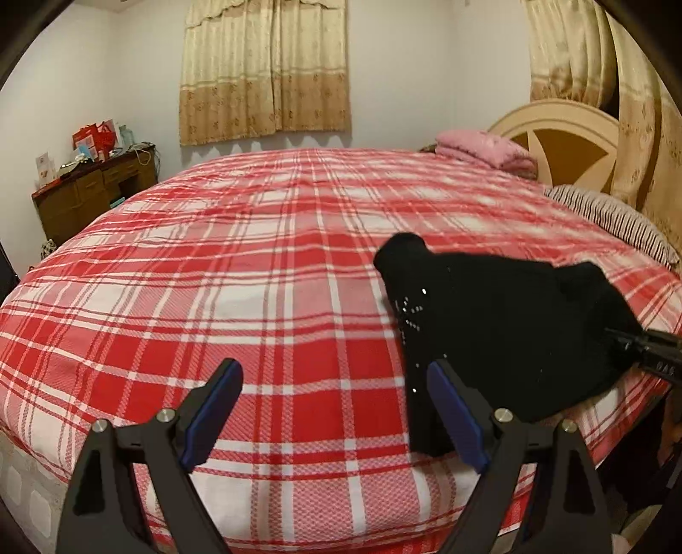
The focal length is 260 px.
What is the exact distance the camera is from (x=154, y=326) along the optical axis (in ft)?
0.617

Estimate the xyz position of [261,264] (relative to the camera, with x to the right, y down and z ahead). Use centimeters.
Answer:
(-7.6, -2.7, 26.6)

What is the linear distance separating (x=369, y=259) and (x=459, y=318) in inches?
5.55

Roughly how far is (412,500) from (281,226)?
33.6 cm

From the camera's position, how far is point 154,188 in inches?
22.40

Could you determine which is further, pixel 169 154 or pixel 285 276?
pixel 169 154

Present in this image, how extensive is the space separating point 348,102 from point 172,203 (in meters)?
2.083

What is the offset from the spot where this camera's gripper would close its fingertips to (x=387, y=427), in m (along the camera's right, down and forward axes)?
(0.034, 0.051, 0.013)

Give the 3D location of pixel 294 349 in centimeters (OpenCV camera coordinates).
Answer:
(-2.8, 4.4, 18.7)

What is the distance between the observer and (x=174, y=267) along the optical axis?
0.258 m

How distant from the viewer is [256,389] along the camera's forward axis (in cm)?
16.1

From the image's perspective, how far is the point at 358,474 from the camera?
12.2 centimetres

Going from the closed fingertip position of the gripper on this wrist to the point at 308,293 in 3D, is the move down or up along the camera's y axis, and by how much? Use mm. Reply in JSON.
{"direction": "up", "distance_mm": 32}

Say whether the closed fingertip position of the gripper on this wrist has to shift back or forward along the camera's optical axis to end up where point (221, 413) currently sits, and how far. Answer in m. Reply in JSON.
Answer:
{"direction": "back", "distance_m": 0.048}

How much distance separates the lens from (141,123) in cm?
164.7

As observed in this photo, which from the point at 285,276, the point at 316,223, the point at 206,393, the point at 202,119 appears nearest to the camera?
the point at 206,393

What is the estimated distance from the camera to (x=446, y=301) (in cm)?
15.8

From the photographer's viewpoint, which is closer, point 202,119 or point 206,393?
point 206,393

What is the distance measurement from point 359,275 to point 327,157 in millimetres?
897

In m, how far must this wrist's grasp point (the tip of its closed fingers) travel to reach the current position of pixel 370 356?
0.060

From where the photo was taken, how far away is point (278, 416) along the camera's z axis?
0.148m

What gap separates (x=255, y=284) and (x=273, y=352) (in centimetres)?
7.9

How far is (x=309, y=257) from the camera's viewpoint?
27.4 centimetres

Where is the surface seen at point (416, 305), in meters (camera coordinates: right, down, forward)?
(0.053, 0.010, 0.162)

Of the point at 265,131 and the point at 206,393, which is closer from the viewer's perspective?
the point at 206,393

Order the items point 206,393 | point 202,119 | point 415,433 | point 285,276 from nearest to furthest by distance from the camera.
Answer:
point 206,393
point 415,433
point 285,276
point 202,119

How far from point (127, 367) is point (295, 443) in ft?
0.476
